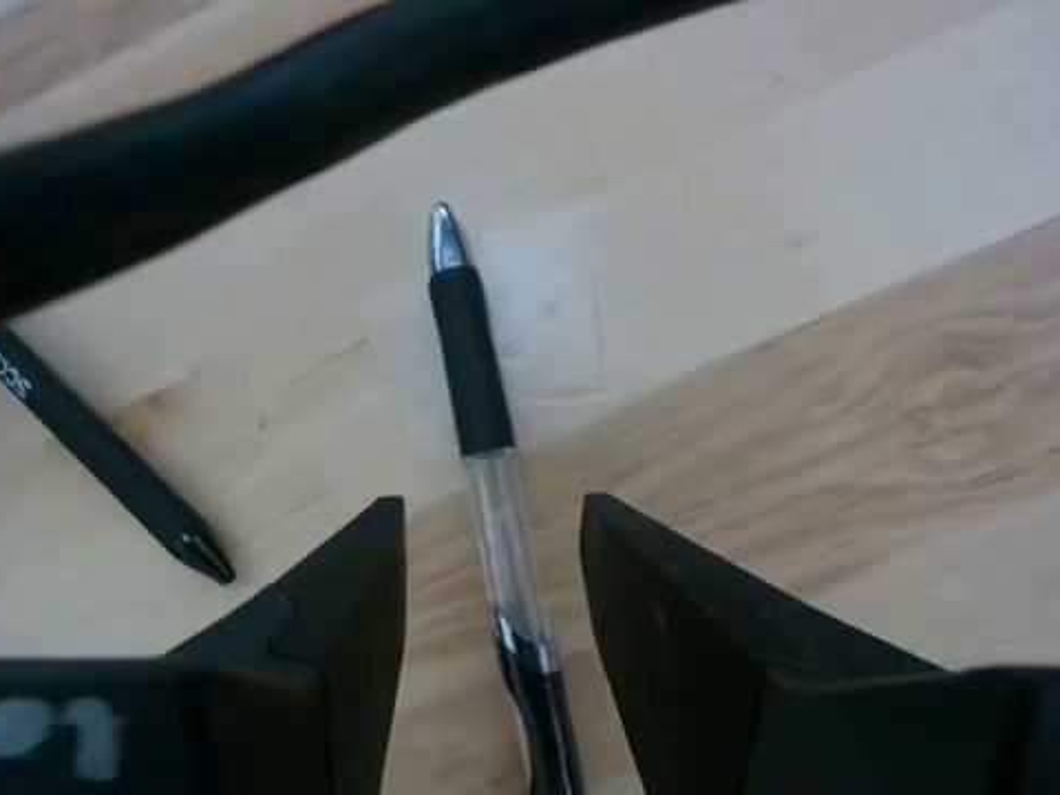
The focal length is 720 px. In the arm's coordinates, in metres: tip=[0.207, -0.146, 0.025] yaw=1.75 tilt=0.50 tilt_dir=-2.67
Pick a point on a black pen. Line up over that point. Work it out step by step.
Black pen: at (526, 641)
Spot straight below the gripper: (516, 521)
Offset right in the picture ≈ 0.002 m
Offset up in the picture ≈ -0.024 m
Picture right, in the arm's axes = (cos(yaw), sin(yaw)) = (cos(1.75), sin(1.75)) = (-0.178, 0.984)
Picture up, in the arm's axes = (-sin(yaw), cos(yaw)) = (-0.984, -0.178)
Move = offset right × picture right + offset up × picture up = 0.002 × (-0.178, 0.984) + (-0.024) × (-0.984, -0.178) = (0.023, 0.006) m
Goal = tip + move = (0.207, -0.146) + (0.023, 0.006) = (0.230, -0.140) m
Length of the move = √(0.023² + 0.006²) = 0.024 m
Already lined up (within 0.02 m)? 0.024 ≥ 0.02, so no
